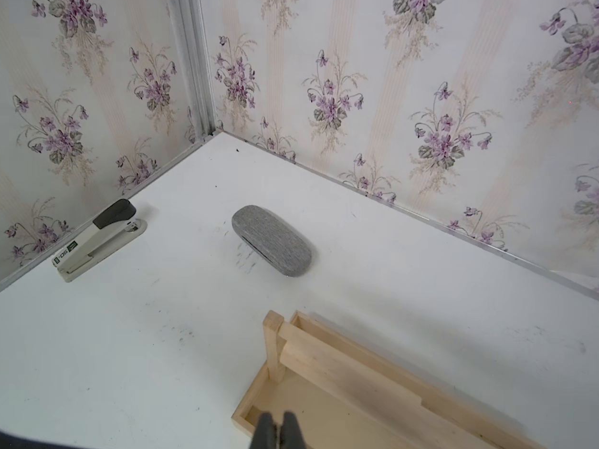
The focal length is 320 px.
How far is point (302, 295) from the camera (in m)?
0.498
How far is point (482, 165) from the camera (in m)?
0.519
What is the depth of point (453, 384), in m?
0.413
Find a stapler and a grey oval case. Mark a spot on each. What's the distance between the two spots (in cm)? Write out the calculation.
Stapler: pixel (114, 229), depth ≈ 54.1 cm
Grey oval case: pixel (257, 225), depth ≈ 54.2 cm
Difference across the image ≈ 24.2 cm
Depth difference = 54.2 - 54.1 = 0.1 cm
Distance = √(difference across the image² + depth difference²) = √(24.2² + 0.1²) = 24.2 cm
